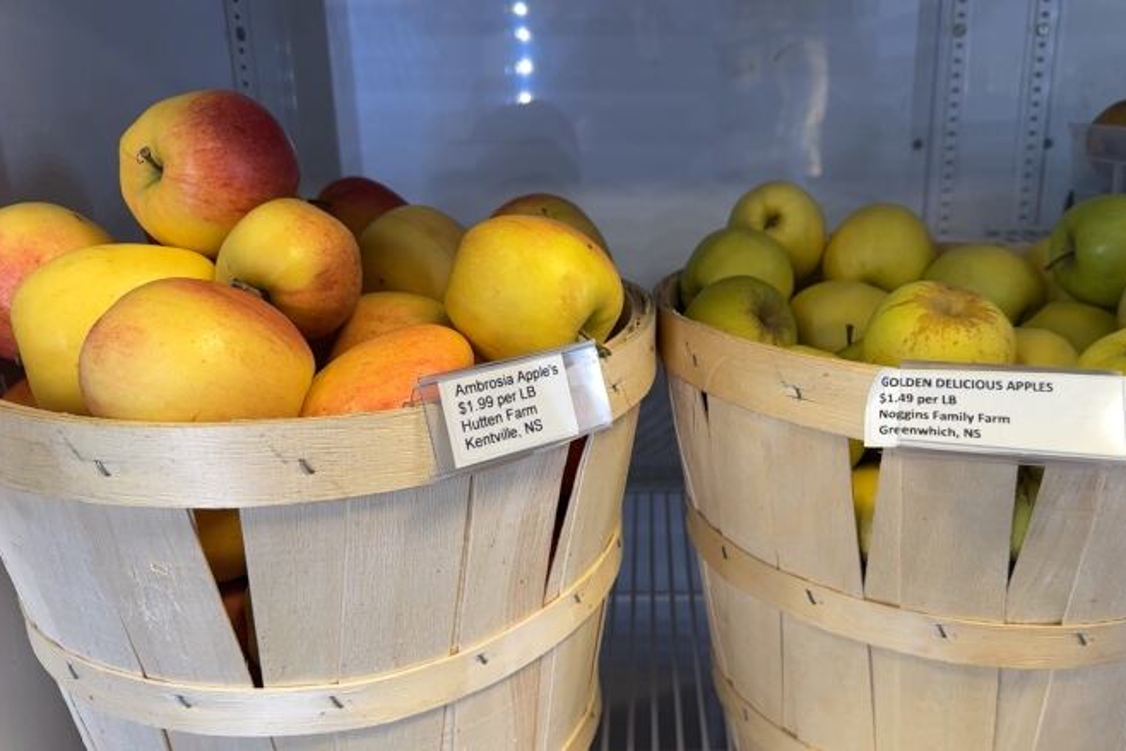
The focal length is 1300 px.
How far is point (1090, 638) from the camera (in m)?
0.638
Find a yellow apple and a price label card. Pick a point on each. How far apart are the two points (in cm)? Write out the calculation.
Yellow apple: pixel (194, 356), depth ≈ 55.6 cm
Price label card: pixel (1008, 411), depth ≈ 58.0 cm
Offset in the image plane ≈ 35.5 cm
Depth offset = 58.0 - 55.6 = 2.4 cm
Total distance = sqrt(offset in the image plane^2 + depth offset^2) = sqrt(35.5^2 + 2.4^2) = 35.6 cm
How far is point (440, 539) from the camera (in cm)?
56.7
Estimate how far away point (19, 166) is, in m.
0.709
